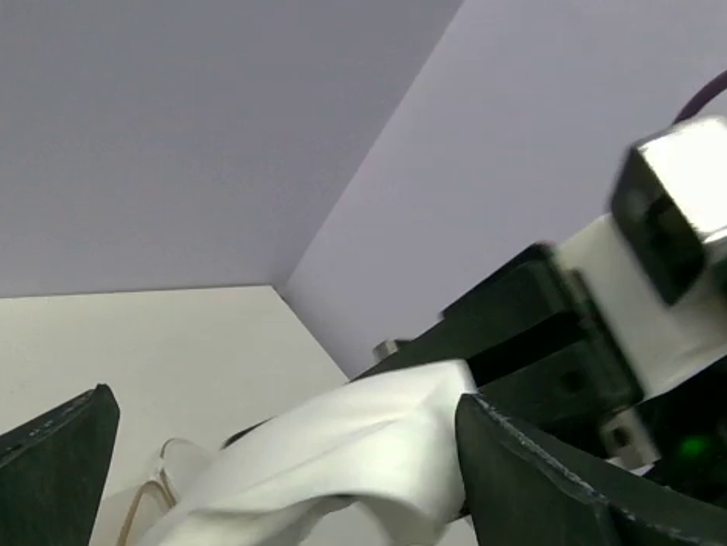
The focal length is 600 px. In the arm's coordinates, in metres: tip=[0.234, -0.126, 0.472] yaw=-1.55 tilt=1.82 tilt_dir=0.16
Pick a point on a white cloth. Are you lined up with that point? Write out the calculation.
White cloth: pixel (374, 443)
Where the gripper would land if it went straight down: (222, 490)
Offset right in the image ≈ 0.028 m
Offset up in the image ≈ 0.002 m
Image right, in the arm's axes = (cos(yaw), sin(yaw)) = (cos(-1.55), sin(-1.55)) = (0.021, -1.000)
Image up, in the arm's axes = (-sin(yaw), cos(yaw)) = (1.000, 0.021)
Move = offset right * image right + offset up * image up = 0.028 * (0.021, -1.000) + 0.002 * (1.000, 0.021) = (0.003, -0.028) m
Target = tip + move = (0.234, -0.126) + (0.003, -0.028) = (0.237, -0.154) m
Distance to move = sqrt(0.003^2 + (-0.028)^2) = 0.028 m
Lined up (within 0.02 m)? 0.028 >= 0.02, so no
